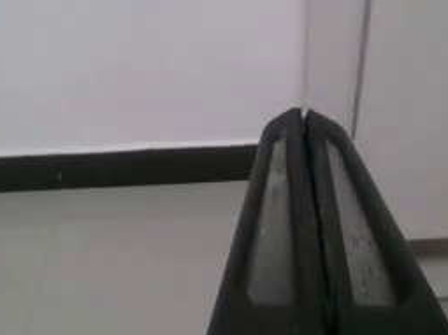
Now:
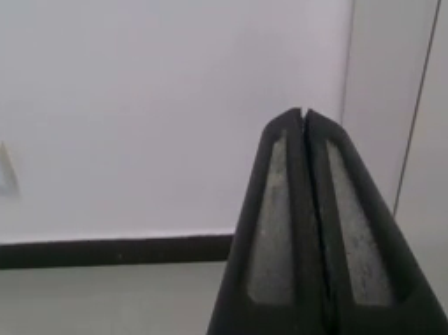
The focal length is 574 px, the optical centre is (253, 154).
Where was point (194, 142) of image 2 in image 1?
[133, 21]
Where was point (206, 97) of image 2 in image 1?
out of view
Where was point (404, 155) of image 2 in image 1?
out of view
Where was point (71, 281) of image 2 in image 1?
[1, 206]
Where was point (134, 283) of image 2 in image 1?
[75, 207]
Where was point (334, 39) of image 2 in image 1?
out of view
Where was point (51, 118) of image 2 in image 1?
out of view
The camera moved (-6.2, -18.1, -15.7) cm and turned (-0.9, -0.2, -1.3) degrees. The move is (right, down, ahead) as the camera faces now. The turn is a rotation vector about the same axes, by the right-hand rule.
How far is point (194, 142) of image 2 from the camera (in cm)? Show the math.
In image 1: (133, 21)
Lens distortion: small
Without the rotation = (133, 21) rotated by (0.9, 0.2, 1.3) degrees = (138, 9)
Shift in y = 9 − 142 = -133 px
Pixels from centre = 9 − 154 = -145 px
Depth = (focal length × move down − pixels from centre × move ahead) ÷ shift = (574 × (-18.1) − (-145) × (-15.7)) ÷ (-133) = (-10389.4 − 2276.5) ÷ (-133) = -12665.9 ÷ (-133) = 95.2 cm
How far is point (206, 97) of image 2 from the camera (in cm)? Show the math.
In image 1: out of view, so can't triangulate
Depth ≈ 88.8 cm
